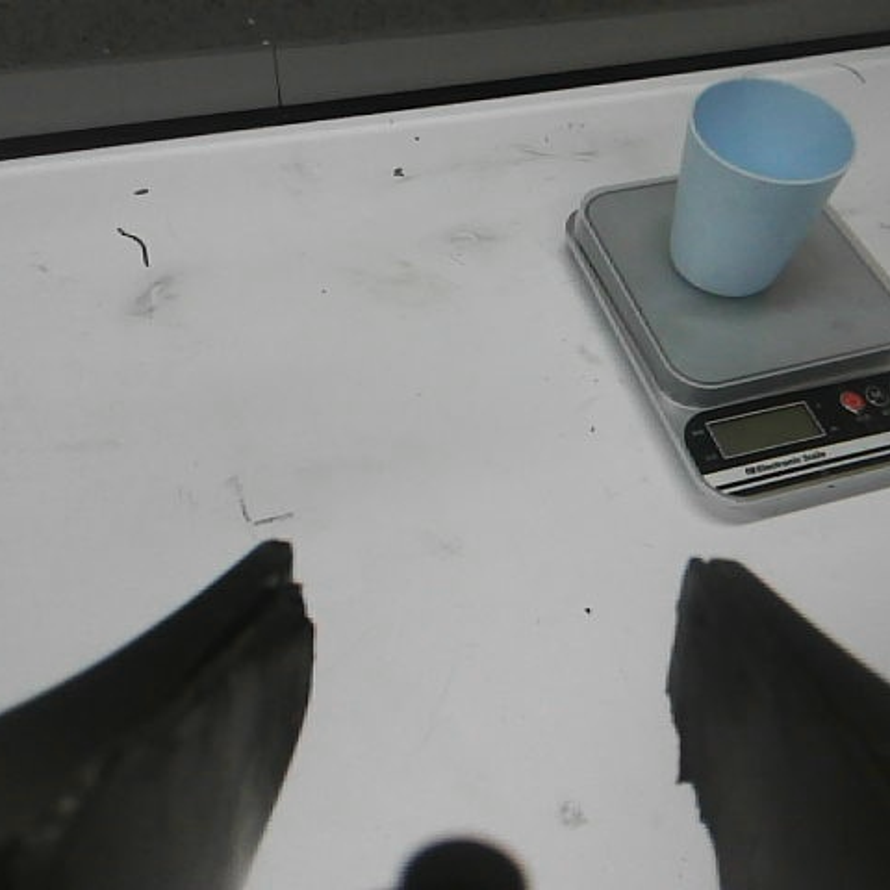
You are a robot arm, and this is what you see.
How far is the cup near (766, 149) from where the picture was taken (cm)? Approx. 44.7 centimetres
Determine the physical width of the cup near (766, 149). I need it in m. Approx. 0.064 metres
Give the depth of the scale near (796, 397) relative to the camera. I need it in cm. Approx. 44.2 centimetres
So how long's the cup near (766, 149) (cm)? Approx. 10.1 centimetres
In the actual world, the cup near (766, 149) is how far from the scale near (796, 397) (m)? Approx. 0.123 metres
